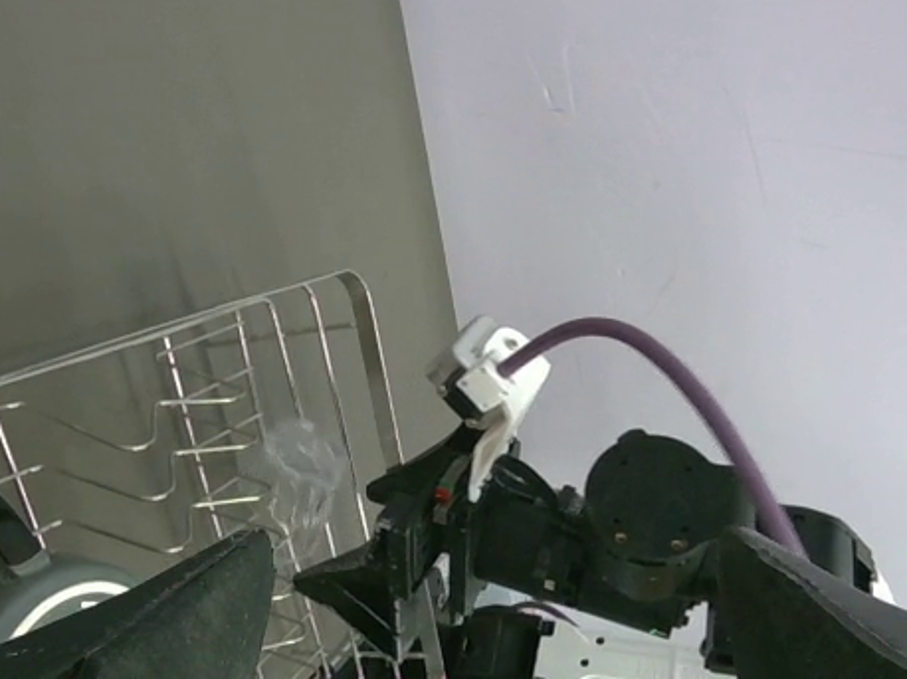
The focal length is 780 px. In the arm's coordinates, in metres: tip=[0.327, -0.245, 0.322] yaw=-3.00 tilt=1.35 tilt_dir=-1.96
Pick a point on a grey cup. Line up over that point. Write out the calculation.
Grey cup: pixel (42, 588)
Going straight down, the gripper lands: left of the image
Gap right in the image ~ 0.044 m
Gap up in the image ~ -0.014 m
Image right, in the arm's axes = (cos(yaw), sin(yaw)) = (cos(-3.00), sin(-3.00)) = (-0.990, -0.141)
Image up, in the arm's axes = (-sin(yaw), cos(yaw)) = (0.141, -0.990)
Move = gap right * image right + gap up * image up = 0.044 * (-0.990, -0.141) + (-0.014) * (0.141, -0.990) = (-0.046, 0.008) m
New position = tip + move = (0.327, -0.245) + (-0.046, 0.008) = (0.281, -0.237) m
Distance to move = sqrt((-0.046)**2 + 0.008**2) = 0.047 m
Lined up to begin with (within 0.02 m)? 0.047 >= 0.02, so no
